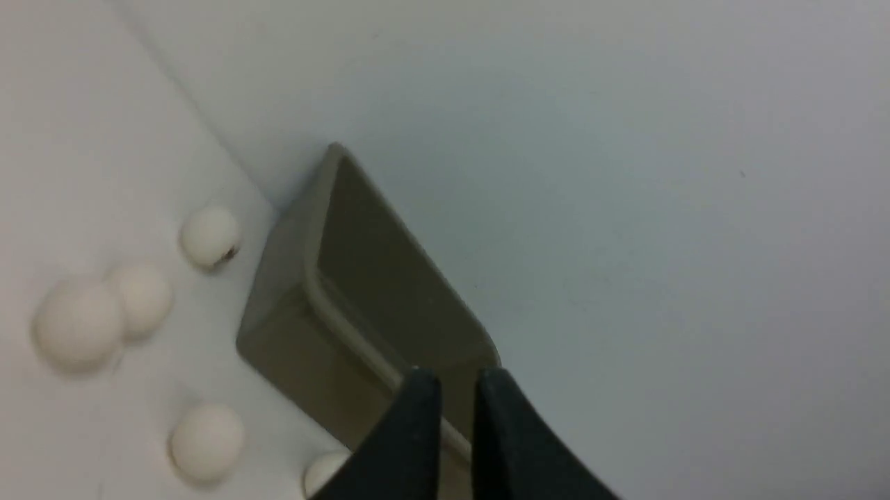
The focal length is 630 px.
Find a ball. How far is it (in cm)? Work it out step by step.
Location: (208, 432)
Edges: (175, 426), (238, 457)
Size in pixels = √((238 - 175)² + (457 - 426)²) = 70 px
Real size ≈ 3.9 cm
Depth = focal length · real size / size in pixels = 630 · 3.9 / 70 = 35.1 cm
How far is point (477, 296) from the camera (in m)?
0.650
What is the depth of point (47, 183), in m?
0.370
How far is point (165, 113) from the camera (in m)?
0.520
